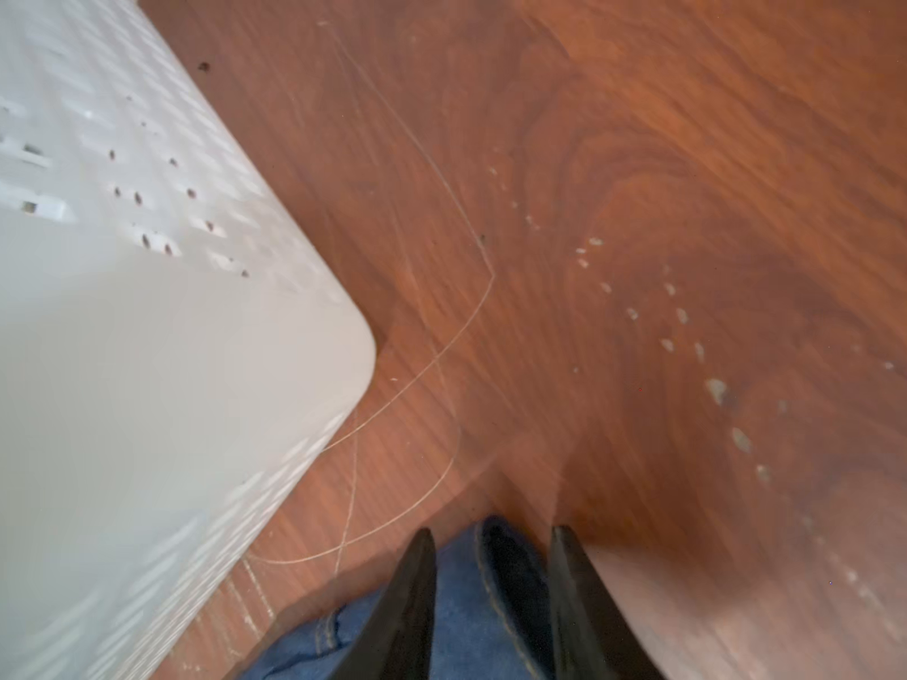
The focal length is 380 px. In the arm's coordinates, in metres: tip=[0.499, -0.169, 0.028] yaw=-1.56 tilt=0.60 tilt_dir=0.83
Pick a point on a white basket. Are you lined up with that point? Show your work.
White basket: at (172, 345)
Spot straight below the gripper: (510, 526)
Error right in the image: about -0.036 m
Error up in the image: about 0.050 m
Image right, in the arm's axes = (cos(yaw), sin(yaw)) = (cos(-1.56), sin(-1.56)) = (0.011, -1.000)
Image up, in the arm's axes = (-sin(yaw), cos(yaw)) = (1.000, 0.011)
Move = error right * image right + error up * image up = -0.036 * (0.011, -1.000) + 0.050 * (1.000, 0.011) = (0.050, 0.037) m
Goal = tip + move = (0.499, -0.169) + (0.050, 0.037) = (0.549, -0.132) m
Length of the move = sqrt(0.050^2 + 0.037^2) = 0.062 m
Lined up (within 0.02 m)? 0.062 >= 0.02, so no
